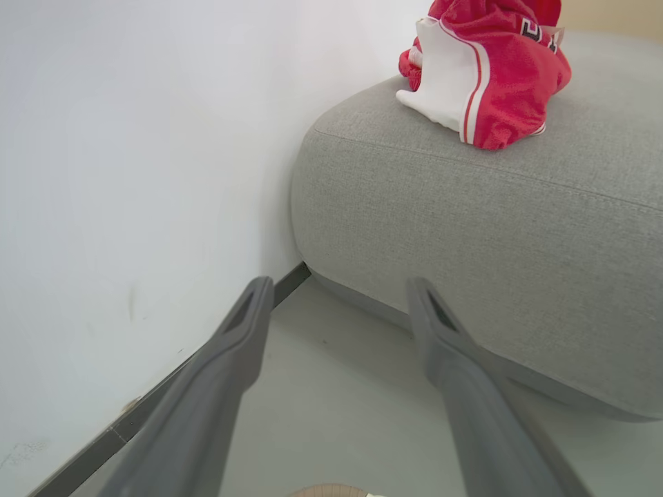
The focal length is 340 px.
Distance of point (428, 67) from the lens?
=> 36.8 cm.
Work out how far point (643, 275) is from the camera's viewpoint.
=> 26.3 cm.
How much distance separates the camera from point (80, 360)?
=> 37.6 cm.
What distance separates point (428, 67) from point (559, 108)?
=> 14.9 cm.
